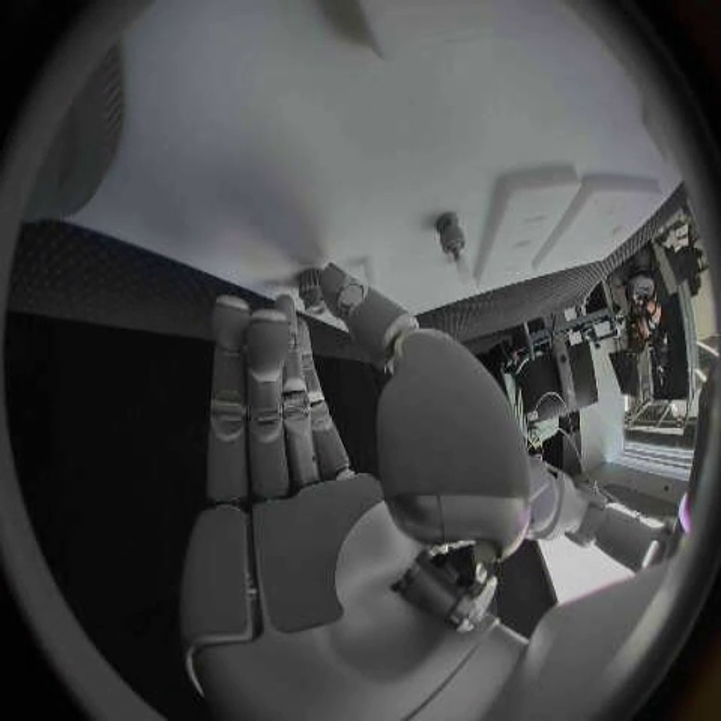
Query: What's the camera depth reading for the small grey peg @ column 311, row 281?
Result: About 12.0 centimetres
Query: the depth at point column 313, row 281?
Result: About 12.0 centimetres
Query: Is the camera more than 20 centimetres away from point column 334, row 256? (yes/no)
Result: No
